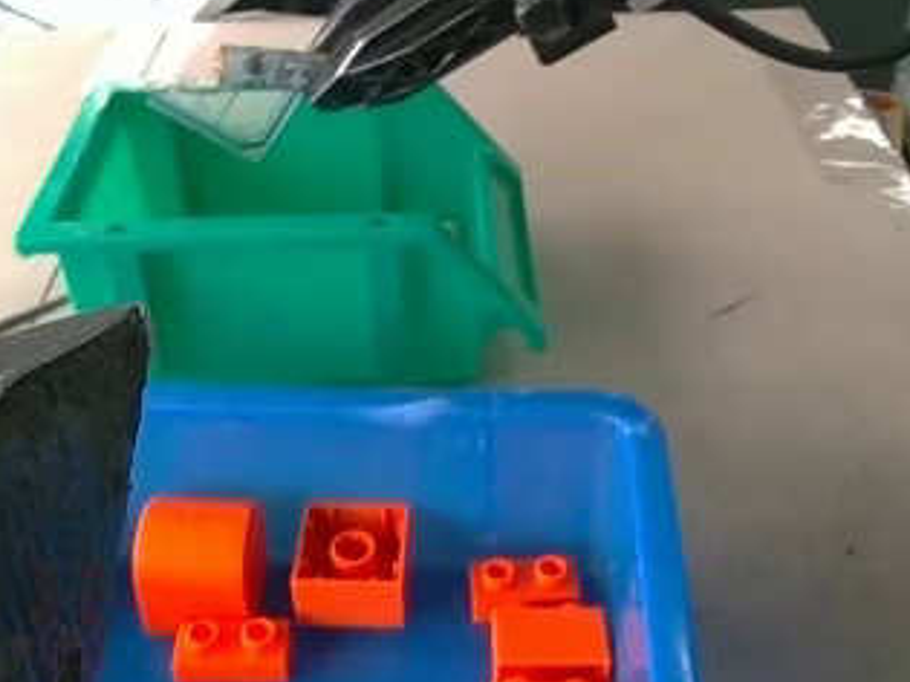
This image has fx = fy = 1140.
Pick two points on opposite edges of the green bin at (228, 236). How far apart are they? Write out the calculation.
Physical size ≈ 17.6 cm
Opposite edges: (18, 239), (527, 234)
Size in the image = √((527 - 18)² + (239 - 234)²) = 509 px
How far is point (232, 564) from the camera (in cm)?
28.8
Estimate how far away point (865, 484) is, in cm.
35.3
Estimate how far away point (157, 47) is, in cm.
63.4
